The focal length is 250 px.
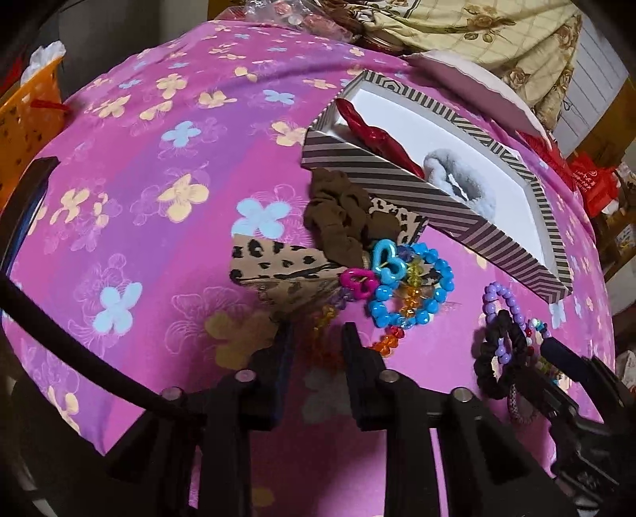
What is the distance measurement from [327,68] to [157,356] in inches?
16.53

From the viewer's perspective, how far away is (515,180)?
296mm

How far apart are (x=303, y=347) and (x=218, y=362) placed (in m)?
0.047

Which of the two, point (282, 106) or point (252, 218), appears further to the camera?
point (282, 106)

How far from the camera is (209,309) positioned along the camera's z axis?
0.126 m

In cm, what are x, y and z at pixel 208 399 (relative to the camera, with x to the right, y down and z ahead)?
(-3.6, 4.3, 6.6)

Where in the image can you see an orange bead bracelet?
(388, 344)

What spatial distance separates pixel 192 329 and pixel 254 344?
36 millimetres

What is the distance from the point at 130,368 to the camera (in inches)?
3.86

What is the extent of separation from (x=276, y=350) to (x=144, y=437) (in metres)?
0.063

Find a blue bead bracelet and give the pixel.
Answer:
(413, 286)

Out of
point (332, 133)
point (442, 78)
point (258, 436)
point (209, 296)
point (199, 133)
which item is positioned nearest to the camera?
point (258, 436)

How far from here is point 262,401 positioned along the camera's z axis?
0.069 metres

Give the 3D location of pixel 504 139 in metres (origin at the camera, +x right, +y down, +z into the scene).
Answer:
(0.421, -0.290, 0.377)

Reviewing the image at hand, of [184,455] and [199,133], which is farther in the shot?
[199,133]

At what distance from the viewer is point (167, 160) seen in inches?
6.41

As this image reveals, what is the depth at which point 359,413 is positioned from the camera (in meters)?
0.067

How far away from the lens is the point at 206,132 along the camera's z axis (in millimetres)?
185

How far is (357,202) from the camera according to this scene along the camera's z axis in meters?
0.152
